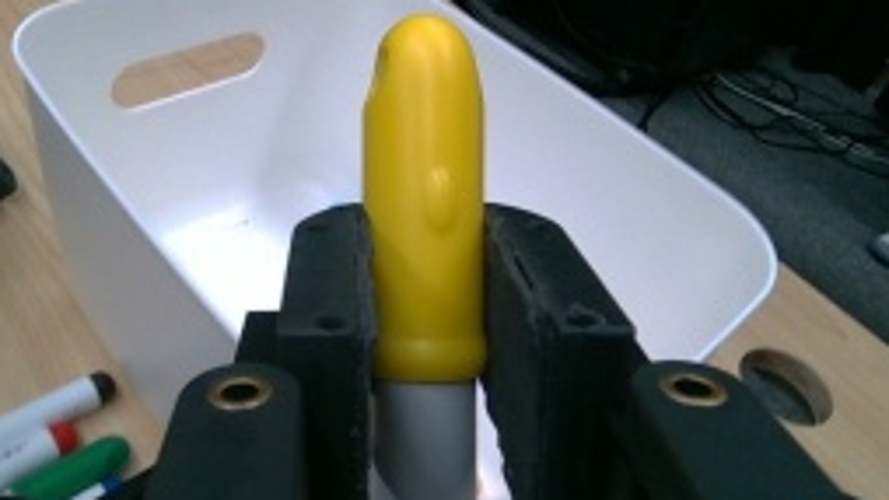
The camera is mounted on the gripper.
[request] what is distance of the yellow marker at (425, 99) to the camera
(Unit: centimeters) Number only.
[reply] 10
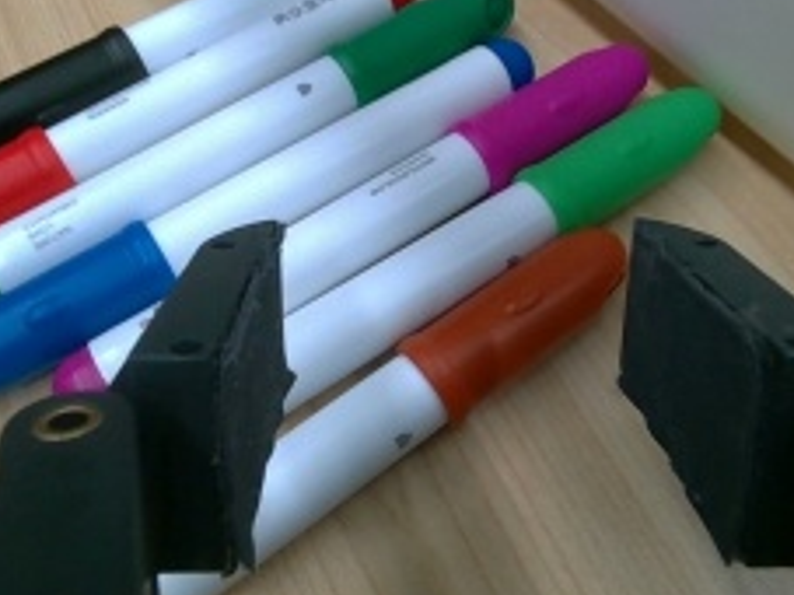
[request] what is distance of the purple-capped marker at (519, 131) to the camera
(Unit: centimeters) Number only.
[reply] 16
